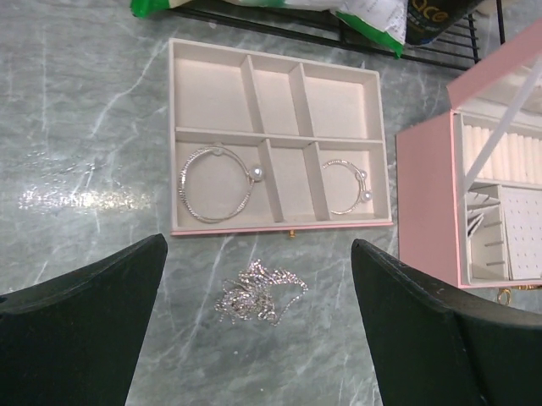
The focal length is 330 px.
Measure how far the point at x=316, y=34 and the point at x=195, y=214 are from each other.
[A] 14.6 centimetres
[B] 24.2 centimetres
[B] 24.2 centimetres
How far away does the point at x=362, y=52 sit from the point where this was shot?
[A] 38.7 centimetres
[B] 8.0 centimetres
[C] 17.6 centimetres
[A] 38.7 centimetres
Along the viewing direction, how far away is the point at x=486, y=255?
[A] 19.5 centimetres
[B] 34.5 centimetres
[B] 34.5 centimetres
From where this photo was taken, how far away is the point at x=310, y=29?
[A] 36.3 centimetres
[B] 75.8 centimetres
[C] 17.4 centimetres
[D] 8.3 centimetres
[A] 36.3 centimetres
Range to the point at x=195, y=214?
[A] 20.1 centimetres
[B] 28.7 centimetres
[B] 28.7 centimetres
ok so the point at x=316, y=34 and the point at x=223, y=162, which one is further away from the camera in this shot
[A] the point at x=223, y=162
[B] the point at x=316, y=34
[B] the point at x=316, y=34
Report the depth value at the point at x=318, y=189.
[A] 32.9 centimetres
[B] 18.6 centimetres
[A] 32.9 centimetres
